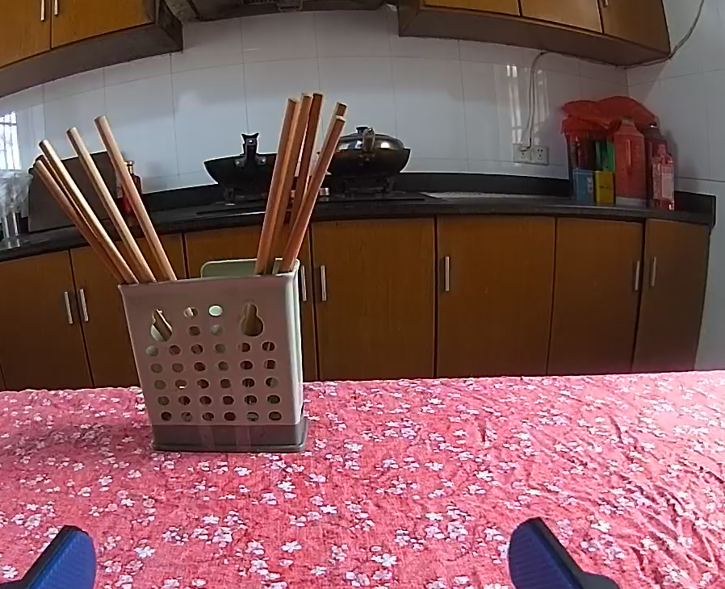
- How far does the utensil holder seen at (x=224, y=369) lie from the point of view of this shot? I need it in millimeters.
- 352 millimeters
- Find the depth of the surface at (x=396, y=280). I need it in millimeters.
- 1486 millimeters
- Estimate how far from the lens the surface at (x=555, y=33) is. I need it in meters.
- 1.664 meters
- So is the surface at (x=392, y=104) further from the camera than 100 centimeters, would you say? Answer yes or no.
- yes
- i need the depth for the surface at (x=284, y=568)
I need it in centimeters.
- 23.8 centimeters
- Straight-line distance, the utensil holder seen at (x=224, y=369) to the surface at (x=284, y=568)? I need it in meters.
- 0.159 meters
